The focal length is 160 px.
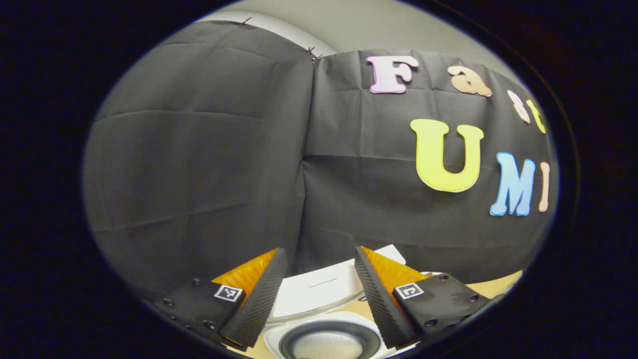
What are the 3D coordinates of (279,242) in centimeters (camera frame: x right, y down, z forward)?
(-18.5, 31.8, 66.4)

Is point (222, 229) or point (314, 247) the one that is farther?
point (314, 247)

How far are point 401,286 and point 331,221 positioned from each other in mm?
635

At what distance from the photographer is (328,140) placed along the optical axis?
0.718m

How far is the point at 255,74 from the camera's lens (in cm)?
49.5

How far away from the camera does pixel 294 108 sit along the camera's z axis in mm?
683

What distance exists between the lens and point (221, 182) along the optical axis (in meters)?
0.468

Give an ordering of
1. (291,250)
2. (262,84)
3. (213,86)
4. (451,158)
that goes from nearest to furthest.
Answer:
(213,86), (451,158), (262,84), (291,250)

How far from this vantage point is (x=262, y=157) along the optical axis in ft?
1.939

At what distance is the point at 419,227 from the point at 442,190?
0.185 metres

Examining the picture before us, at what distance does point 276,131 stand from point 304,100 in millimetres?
278

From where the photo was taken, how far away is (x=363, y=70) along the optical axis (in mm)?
632

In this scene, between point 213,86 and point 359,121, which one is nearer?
point 213,86

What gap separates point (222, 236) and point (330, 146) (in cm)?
62.4

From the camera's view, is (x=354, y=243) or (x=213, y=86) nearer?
(x=213, y=86)

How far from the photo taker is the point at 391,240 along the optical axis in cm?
56.6

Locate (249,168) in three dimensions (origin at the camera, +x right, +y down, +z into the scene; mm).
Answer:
(-261, -54, 554)

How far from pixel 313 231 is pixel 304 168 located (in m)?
0.347

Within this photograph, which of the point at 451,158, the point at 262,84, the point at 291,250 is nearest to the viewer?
the point at 451,158

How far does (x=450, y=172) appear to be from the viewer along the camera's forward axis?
450 mm

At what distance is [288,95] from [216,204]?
617mm

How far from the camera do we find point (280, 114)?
0.628 m

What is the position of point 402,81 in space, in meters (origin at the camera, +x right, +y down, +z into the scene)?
(0.390, -0.532, 0.530)
